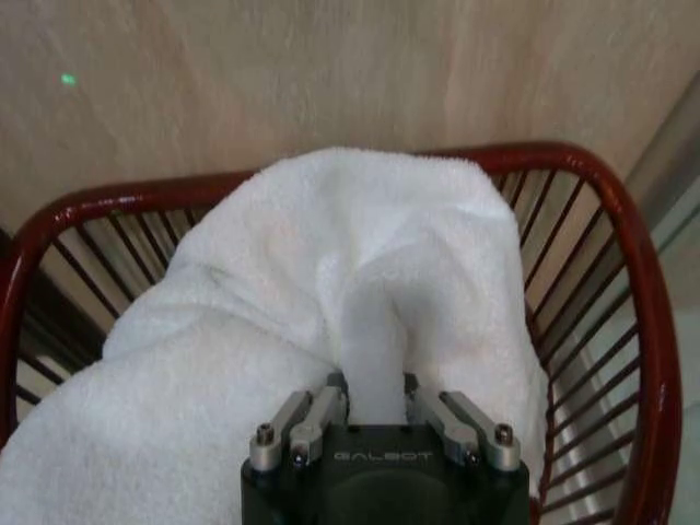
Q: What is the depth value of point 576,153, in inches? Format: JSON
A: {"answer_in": 9.7}
